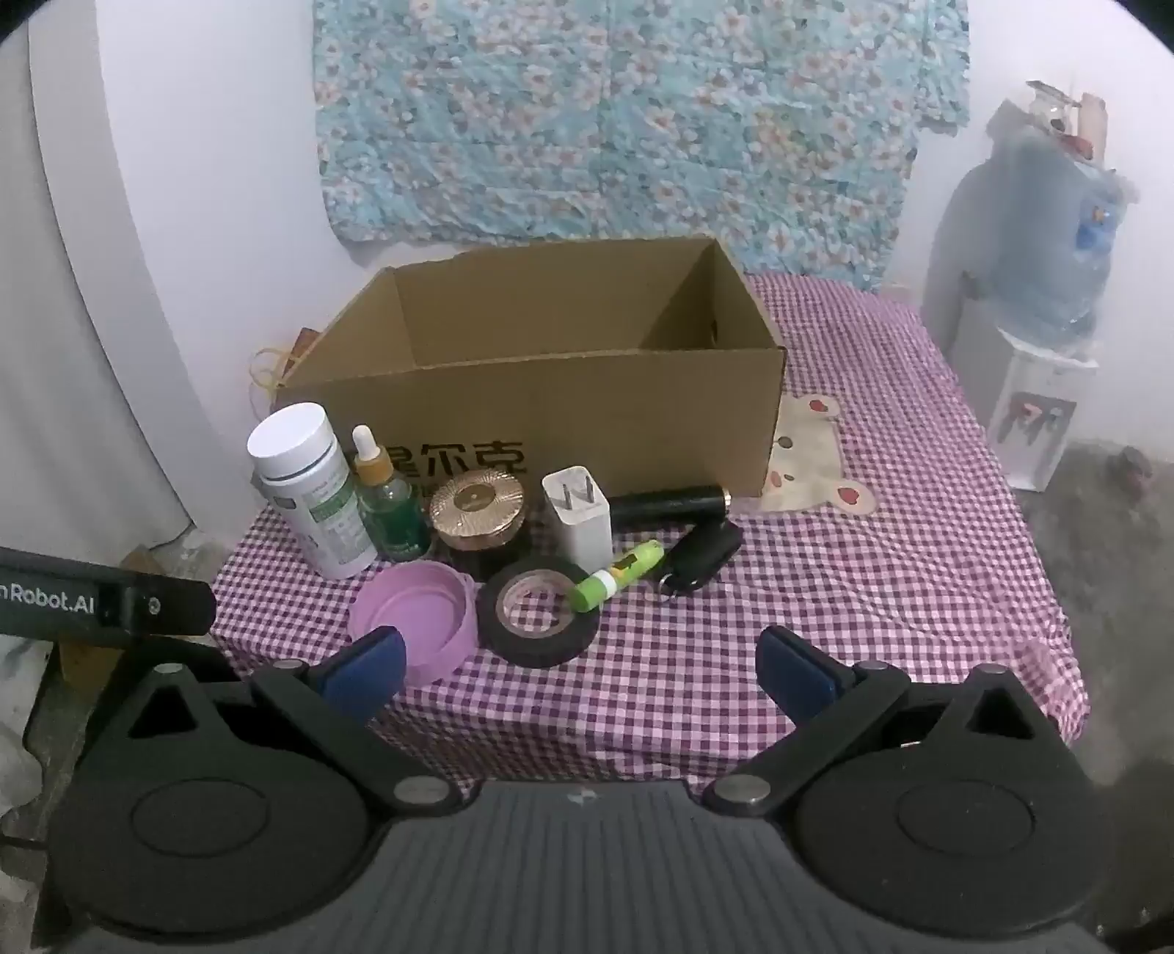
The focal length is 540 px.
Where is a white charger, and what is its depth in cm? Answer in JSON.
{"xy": [579, 521], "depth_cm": 24.9}
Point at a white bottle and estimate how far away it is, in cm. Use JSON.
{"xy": [312, 492], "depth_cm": 25.1}
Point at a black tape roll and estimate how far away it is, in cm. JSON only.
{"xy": [539, 609], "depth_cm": 25.3}
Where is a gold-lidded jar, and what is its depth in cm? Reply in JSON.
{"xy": [478, 514], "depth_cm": 26.8}
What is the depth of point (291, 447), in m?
0.23
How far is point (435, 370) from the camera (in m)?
0.26
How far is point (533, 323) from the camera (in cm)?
46.0
